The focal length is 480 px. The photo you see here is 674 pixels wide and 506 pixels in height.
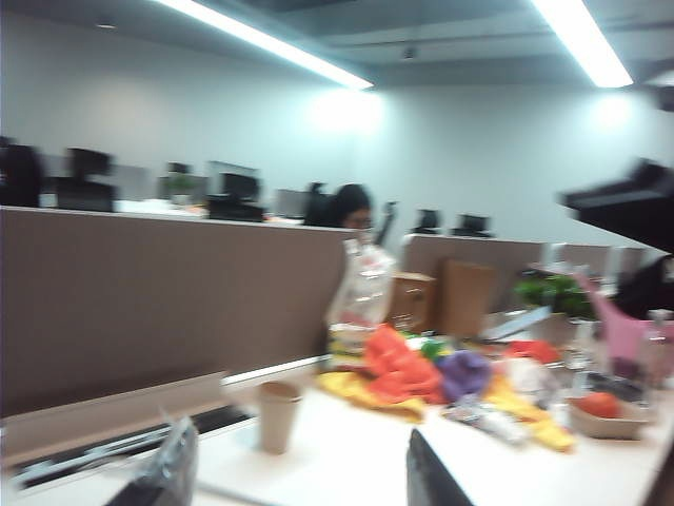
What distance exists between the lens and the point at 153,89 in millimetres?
4379

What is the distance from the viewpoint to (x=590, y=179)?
4069 millimetres

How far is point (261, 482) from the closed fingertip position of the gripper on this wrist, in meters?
0.681

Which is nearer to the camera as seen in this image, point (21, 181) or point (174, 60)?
point (21, 181)

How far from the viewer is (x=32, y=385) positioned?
27.76 inches

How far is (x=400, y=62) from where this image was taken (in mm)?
5103

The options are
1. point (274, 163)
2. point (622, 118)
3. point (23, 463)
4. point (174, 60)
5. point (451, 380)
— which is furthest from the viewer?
point (274, 163)

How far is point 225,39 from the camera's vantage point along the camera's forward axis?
15.346 ft

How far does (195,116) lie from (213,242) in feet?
13.606

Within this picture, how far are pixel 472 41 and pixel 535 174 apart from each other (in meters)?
1.294

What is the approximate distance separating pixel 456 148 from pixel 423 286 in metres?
3.857

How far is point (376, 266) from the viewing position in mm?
1168

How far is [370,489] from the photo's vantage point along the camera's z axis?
0.721m

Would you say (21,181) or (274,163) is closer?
(21,181)

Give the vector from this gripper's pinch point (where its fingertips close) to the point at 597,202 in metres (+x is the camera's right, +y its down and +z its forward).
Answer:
(0.228, -0.083, 0.324)

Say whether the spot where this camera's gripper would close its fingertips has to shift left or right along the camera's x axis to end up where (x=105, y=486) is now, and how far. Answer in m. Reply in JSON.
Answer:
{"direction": "left", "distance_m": 0.310}

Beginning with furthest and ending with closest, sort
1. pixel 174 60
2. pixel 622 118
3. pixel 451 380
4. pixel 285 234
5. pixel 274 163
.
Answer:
pixel 274 163, pixel 174 60, pixel 622 118, pixel 451 380, pixel 285 234

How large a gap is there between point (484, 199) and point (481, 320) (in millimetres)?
3340

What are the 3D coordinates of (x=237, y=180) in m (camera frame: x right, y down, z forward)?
(-0.869, -0.588, 3.825)

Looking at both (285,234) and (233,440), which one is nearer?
(233,440)

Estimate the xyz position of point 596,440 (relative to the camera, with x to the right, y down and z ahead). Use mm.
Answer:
(526, 390, 1008)

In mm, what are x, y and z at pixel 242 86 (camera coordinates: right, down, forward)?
(-1050, -1699, 4868)

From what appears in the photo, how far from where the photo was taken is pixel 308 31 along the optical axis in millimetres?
4508

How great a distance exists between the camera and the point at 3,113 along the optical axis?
3.762 metres

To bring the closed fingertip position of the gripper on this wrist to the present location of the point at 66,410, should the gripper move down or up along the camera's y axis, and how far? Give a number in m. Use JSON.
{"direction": "down", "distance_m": 0.195}

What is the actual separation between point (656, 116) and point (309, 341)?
12.823 ft

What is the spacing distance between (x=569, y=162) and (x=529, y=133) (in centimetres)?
46.2
